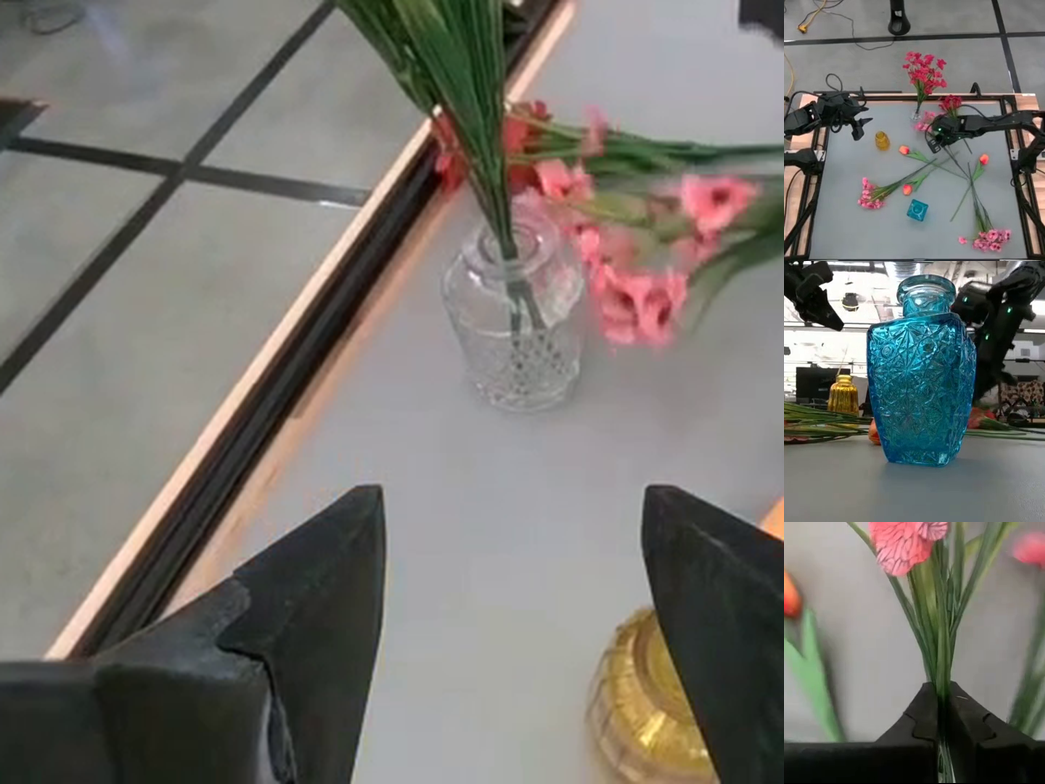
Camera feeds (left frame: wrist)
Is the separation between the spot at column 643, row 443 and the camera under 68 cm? Yes
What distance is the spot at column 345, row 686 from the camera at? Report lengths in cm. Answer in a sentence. Relative to the camera, the spot at column 345, row 686 sits at a depth of 8.2 cm.
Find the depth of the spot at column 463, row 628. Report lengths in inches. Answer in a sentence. In camera coordinates, the spot at column 463, row 628 has a depth of 12.9 in.
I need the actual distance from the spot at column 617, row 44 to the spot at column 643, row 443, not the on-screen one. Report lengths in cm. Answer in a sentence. A string stretched from the spot at column 617, row 44 to the spot at column 643, row 443 would measure 38.8 cm.
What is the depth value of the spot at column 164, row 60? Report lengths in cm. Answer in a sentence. The depth of the spot at column 164, row 60 is 274.6 cm.
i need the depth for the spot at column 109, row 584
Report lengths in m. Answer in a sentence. In this image, the depth of the spot at column 109, row 584 is roughly 0.374 m.
